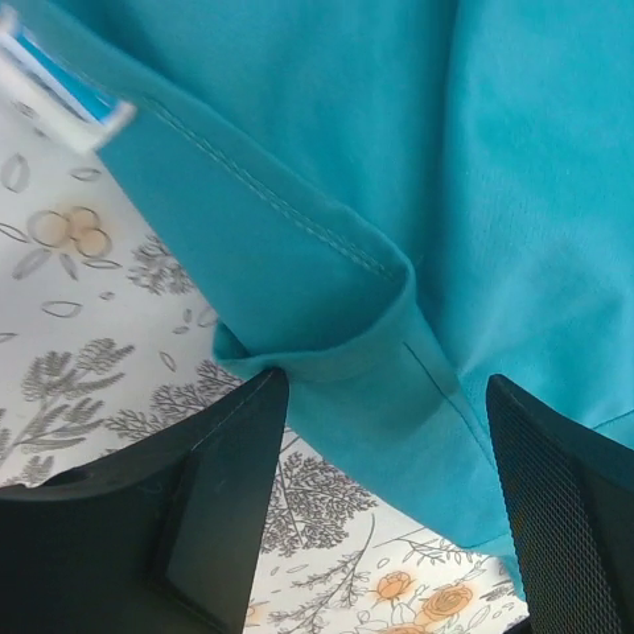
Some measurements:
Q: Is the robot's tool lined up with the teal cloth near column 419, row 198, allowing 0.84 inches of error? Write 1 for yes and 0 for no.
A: 0
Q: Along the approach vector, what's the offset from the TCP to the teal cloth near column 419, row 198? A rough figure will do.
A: 3 centimeters
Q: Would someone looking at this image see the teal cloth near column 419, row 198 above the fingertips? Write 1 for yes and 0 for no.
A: 1
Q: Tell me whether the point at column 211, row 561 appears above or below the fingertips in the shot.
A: below
